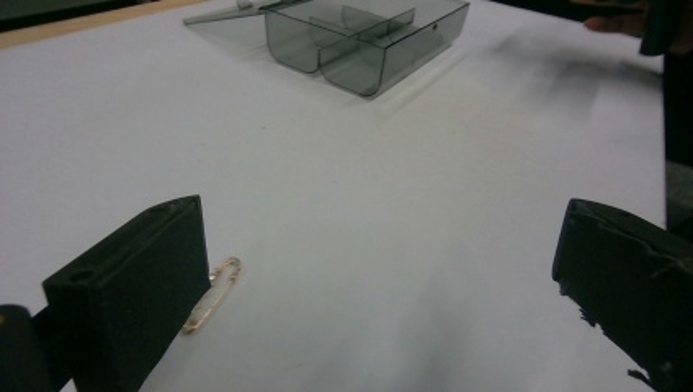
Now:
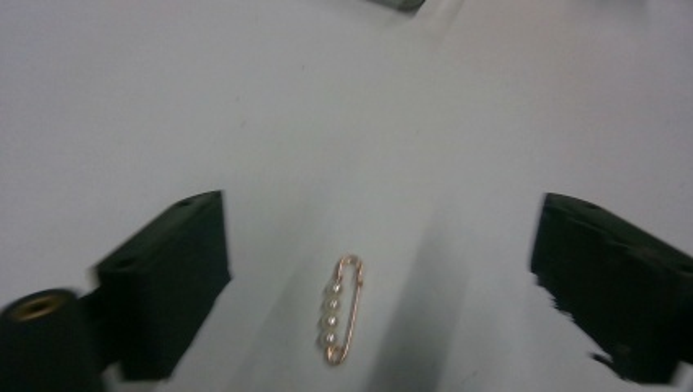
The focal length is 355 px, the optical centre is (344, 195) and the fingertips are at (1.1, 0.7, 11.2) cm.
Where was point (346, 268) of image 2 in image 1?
[225, 269]
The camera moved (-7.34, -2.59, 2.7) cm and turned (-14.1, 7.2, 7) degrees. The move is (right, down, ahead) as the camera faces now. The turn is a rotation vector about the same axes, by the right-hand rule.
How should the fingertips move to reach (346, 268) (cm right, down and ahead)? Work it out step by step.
Match in image 1: (225, 269)
Lens distortion: small
Without the rotation = (225, 269) rotated by (14.1, -7.2, -7) degrees = (182, 199)
Shift in x = 182 - 346 = -164 px
Pixels from centre = 182 - 344 = -162 px
Depth = (focal length × move right - pixels from centre × move ahead) / shift = (355 × (-7.34) - (-162) × 2.7) / (-164) = (-2605.7 - (-437.4)) / (-164) = -2168.3 / (-164) = 13.2 cm
Right of the camera = (x - centre x) × depth / focal length = (346 - 344) × 13.2 / 355 = 0.1 cm
Down from the camera = (y - centre y) × depth / focal length = (268 - 195) × 13.2 / 355 = 2.7 cm
From the fingertips = (right, down, depth) - fingertips = (0.1, 2.7, 13.2) - (1.1, 0.7, 11.2) = (-1.0, 2.0, 2.0) cm
Is that point where the fingertips would close? no
